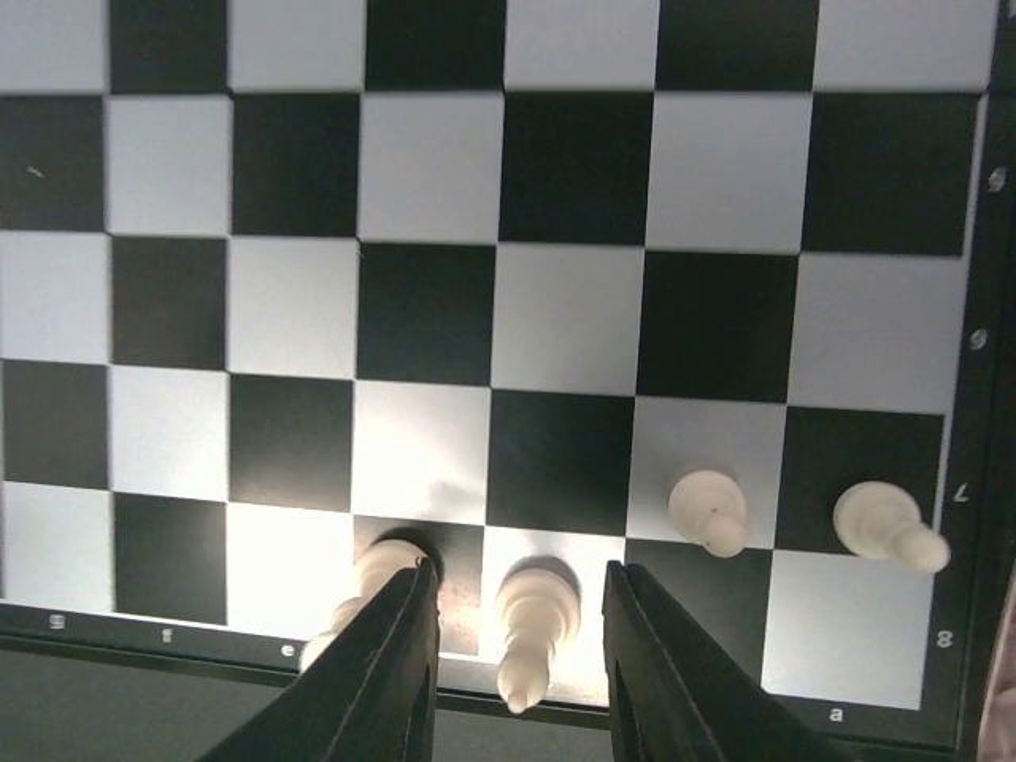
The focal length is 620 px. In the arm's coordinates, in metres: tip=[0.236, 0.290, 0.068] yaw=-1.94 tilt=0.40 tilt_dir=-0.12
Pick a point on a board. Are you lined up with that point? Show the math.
Board: at (453, 273)
Spot straight below the gripper: (539, 518)
Offset right in the image ≈ -0.019 m
Offset up in the image ≈ 0.055 m
Image right, in the arm's axes = (cos(yaw), sin(yaw)) = (cos(-1.94), sin(-1.94)) = (-0.361, -0.933)
Image up, in the arm's axes = (-sin(yaw), cos(yaw)) = (0.933, -0.361)
Move = offset right × image right + offset up × image up = -0.019 × (-0.361, -0.933) + 0.055 × (0.933, -0.361) = (0.058, -0.002) m
Goal = tip + move = (0.236, 0.290) + (0.058, -0.002) = (0.294, 0.288) m
Length of the move = √(0.058² + (-0.002)²) = 0.058 m
Lined up (within 0.02 m)? 0.058 ≥ 0.02, so no
